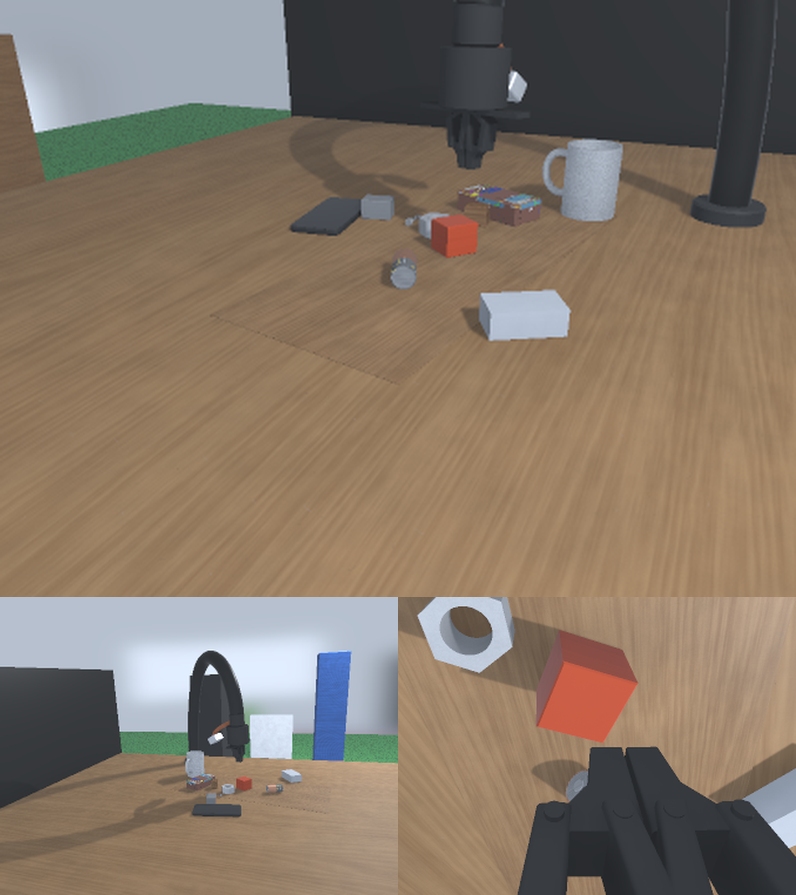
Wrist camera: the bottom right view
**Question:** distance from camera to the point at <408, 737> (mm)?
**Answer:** The depth is 198 mm.

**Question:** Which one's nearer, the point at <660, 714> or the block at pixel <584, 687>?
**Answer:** The block at pixel <584, 687> is nearer the lens.

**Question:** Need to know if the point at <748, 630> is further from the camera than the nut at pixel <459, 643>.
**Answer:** yes

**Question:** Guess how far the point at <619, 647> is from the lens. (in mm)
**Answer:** The camera is 176 mm from the point at <619, 647>.

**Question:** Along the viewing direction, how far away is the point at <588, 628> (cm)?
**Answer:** The point at <588, 628> sits about 16.5 cm away.

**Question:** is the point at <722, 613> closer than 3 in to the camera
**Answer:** no

